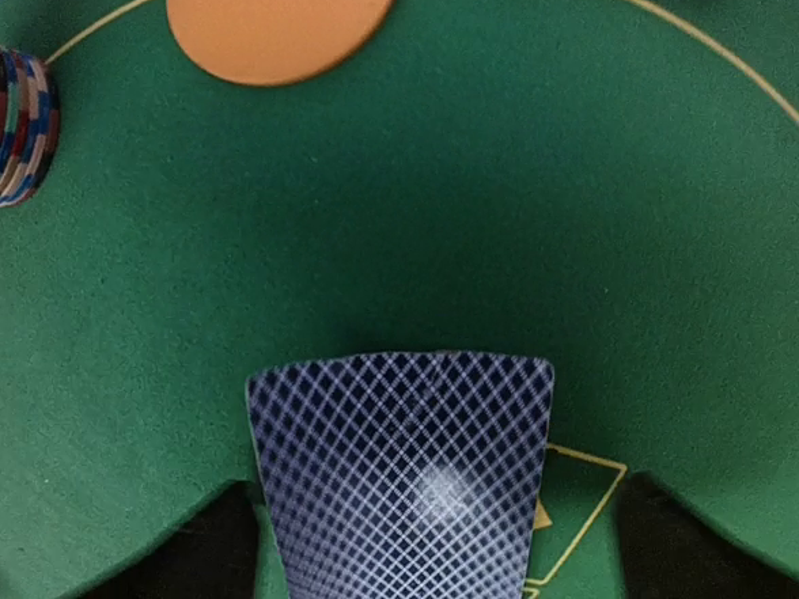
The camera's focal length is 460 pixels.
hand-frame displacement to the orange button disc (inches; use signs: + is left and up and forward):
(1.2, 3.9, 1.1)
